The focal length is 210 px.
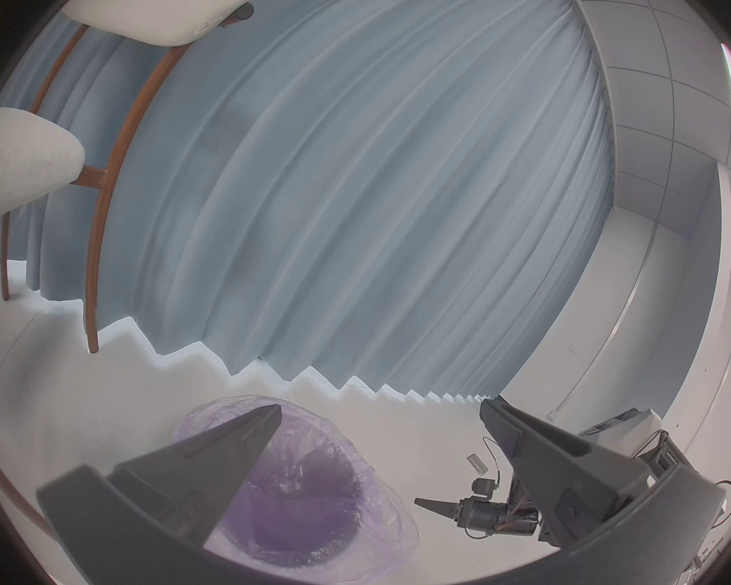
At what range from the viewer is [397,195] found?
525mm

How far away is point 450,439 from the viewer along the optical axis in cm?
88.3

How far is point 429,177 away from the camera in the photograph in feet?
1.657

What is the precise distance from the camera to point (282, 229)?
1.505 feet

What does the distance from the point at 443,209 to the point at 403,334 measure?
48.9 cm

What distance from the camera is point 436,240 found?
2.128 feet

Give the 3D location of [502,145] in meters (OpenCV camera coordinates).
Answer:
(0.469, -0.518, 0.574)

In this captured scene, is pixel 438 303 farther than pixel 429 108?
Yes

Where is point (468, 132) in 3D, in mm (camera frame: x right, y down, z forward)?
(282, -452, 479)

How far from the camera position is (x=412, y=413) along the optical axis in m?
0.931

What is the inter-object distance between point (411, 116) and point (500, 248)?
628 millimetres

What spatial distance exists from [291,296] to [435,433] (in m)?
0.908

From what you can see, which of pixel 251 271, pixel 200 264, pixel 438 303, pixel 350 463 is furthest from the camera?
pixel 438 303

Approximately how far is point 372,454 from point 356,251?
24.94 inches

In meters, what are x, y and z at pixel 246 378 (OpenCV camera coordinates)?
(-0.363, 0.255, 0.576)

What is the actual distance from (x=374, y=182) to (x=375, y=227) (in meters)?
0.128

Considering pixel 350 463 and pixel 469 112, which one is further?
pixel 469 112

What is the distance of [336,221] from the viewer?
1.820 feet

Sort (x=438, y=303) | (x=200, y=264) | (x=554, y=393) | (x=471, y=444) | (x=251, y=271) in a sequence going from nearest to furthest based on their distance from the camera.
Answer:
(x=200, y=264) → (x=251, y=271) → (x=438, y=303) → (x=471, y=444) → (x=554, y=393)

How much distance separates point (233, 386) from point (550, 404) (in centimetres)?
255.4

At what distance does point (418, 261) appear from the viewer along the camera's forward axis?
66.5cm

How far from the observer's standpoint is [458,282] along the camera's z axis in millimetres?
777

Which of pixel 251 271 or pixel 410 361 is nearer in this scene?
pixel 251 271
